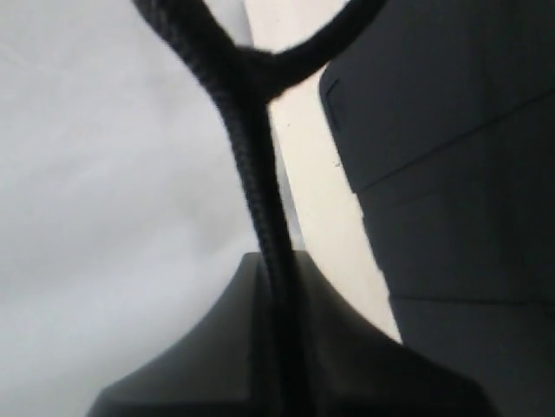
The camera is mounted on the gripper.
Q1. Which object lies further away from the lens, the spot at pixel [470, 340] or the spot at pixel [138, 59]?
A1. The spot at pixel [138, 59].

Q2. i need the depth for the spot at pixel [81, 208]
A2. 418 mm.

Q3. distance the spot at pixel [155, 121] and the spot at pixel [114, 365]
A3. 244 mm.

Q4. Which is closer to where the photo was taken from, the spot at pixel [343, 81] or the spot at pixel [81, 261]?
A4. The spot at pixel [343, 81].

Q5. If I'm looking through this camera, how far away is the spot at pixel [155, 121]?
A5. 444 mm.

Q6. camera to the spot at pixel [114, 365] distance pls
A6. 417 mm.

